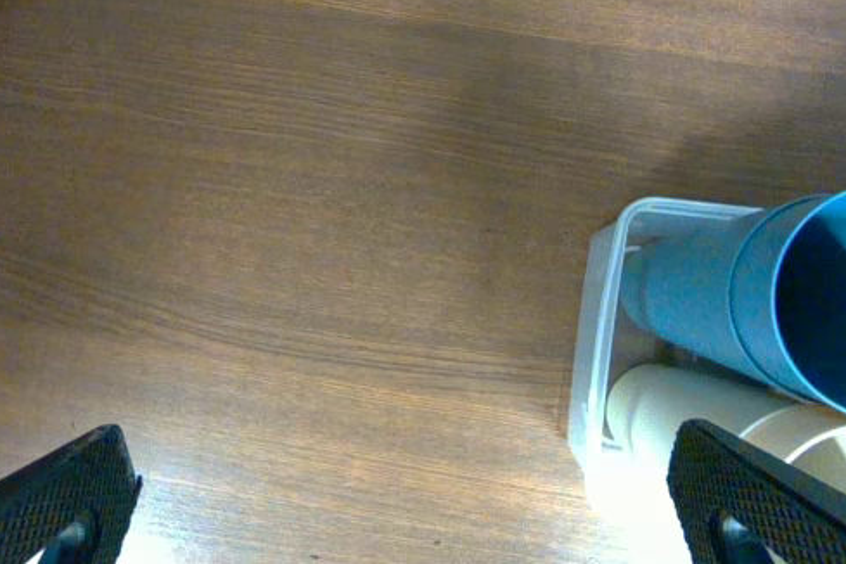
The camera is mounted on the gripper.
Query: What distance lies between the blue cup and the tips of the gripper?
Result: 29 cm
